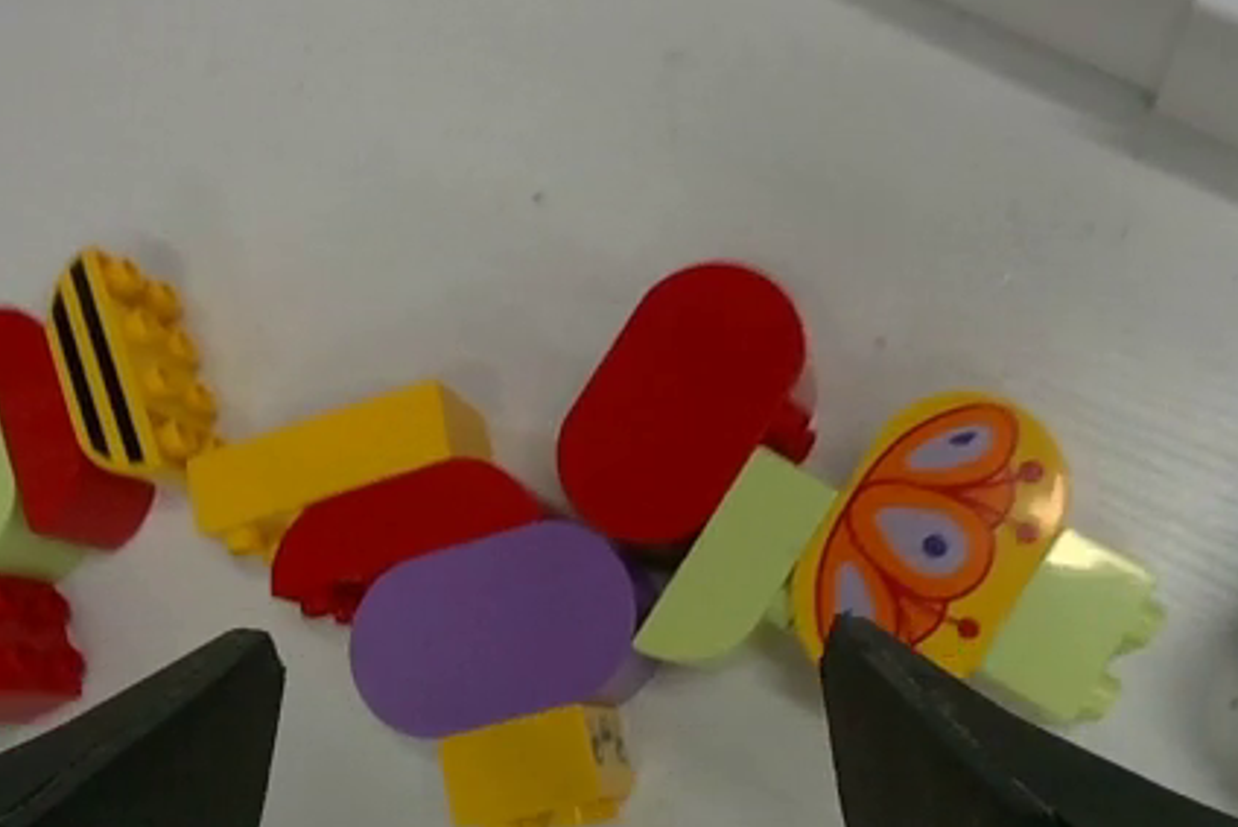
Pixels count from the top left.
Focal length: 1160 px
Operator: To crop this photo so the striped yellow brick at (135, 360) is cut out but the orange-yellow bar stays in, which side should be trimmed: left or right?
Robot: left
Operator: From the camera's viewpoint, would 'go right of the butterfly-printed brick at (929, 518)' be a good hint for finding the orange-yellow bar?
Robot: no
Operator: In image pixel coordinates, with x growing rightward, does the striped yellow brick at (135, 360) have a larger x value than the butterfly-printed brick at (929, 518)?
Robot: no
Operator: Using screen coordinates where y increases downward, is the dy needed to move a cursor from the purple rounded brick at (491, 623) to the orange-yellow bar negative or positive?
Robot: negative
